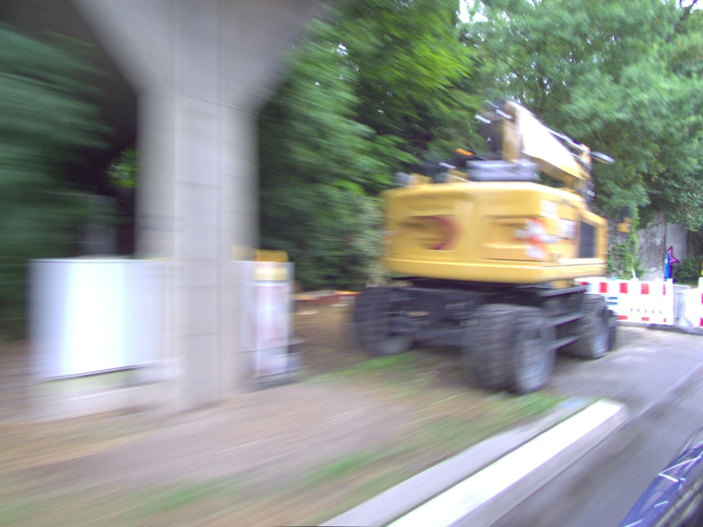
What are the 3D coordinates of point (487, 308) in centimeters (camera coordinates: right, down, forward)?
(168, 53, 557)

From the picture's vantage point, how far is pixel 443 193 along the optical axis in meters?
5.79

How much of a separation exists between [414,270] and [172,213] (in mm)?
3347

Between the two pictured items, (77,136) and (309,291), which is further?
(309,291)

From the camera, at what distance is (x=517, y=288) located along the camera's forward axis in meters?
5.95

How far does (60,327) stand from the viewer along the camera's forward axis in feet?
12.9

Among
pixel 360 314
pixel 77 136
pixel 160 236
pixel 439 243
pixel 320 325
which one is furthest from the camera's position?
pixel 320 325

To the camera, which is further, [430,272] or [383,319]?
[383,319]

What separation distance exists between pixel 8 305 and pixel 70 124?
3.36m

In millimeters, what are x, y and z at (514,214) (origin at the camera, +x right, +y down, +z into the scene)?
(2002, -583, 5516)

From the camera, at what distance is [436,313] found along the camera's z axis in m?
6.05

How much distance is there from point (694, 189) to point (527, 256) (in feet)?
72.9

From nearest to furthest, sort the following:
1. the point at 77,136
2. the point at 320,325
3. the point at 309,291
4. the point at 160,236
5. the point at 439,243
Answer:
1. the point at 77,136
2. the point at 160,236
3. the point at 439,243
4. the point at 320,325
5. the point at 309,291

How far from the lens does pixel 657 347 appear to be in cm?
803

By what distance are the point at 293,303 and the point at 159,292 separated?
4.49 metres

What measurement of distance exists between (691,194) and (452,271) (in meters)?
23.5

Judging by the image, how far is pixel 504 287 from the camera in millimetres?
6689

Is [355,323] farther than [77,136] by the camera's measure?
Yes

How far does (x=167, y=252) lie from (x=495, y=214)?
3.88m

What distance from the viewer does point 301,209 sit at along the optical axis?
829 cm

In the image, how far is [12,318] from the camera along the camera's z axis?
543cm

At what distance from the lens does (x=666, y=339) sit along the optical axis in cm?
887

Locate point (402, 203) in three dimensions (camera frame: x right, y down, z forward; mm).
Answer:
(738, -840, 6369)
